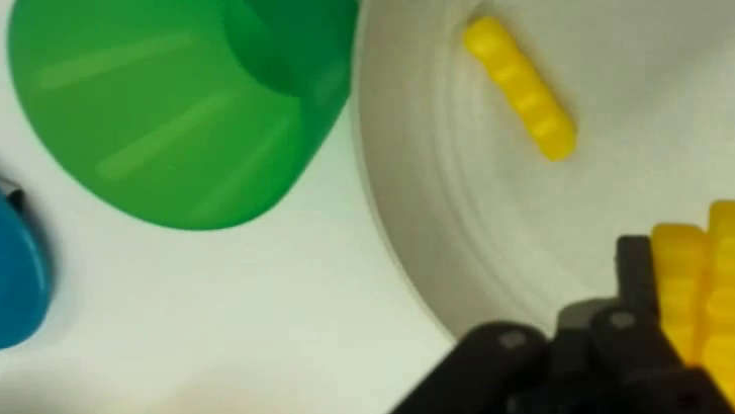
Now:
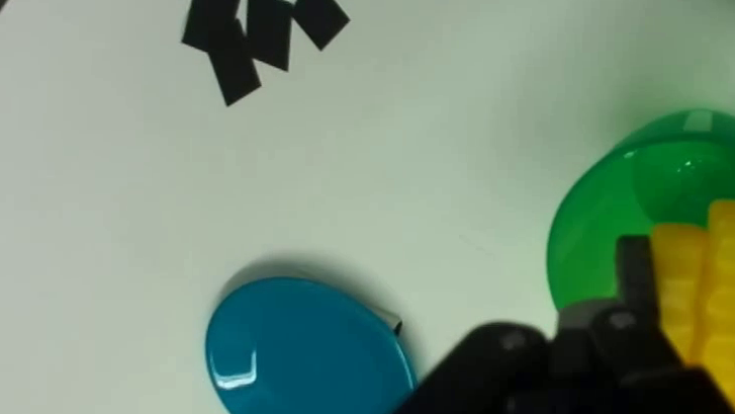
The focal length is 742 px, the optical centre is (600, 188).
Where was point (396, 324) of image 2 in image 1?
[12, 192]
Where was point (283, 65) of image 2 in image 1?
out of view
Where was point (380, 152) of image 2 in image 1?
out of view
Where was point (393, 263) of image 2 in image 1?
[0, 127]
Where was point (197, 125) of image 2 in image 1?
out of view
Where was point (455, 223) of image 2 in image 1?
hidden
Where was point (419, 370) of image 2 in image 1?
[51, 243]
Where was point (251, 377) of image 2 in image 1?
out of view
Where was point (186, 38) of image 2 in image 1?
out of view
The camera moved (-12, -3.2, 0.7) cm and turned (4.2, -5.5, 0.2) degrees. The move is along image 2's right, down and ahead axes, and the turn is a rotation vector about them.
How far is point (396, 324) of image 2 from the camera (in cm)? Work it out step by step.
In image 1: (12, 192)
Lens distortion: small
With the camera's turn undone = (12, 192) rotated by (-4.2, 5.5, -0.2) degrees = (119, 246)
Parallax in x = 119 − 396 = -277 px
Pixels from centre = 119 − 600 = -481 px
Depth = (focal length × move right − pixels from centre × move ahead) / parallax = (742 × (-12) − (-481) × 0.7) / (-277) = (-8904 − (-336.7)) / (-277) = -8567.3 / (-277) = 30.9 cm
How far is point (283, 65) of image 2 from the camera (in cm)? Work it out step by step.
In image 1: out of view, so can't triangulate
Depth by eye ≈ 28.2 cm
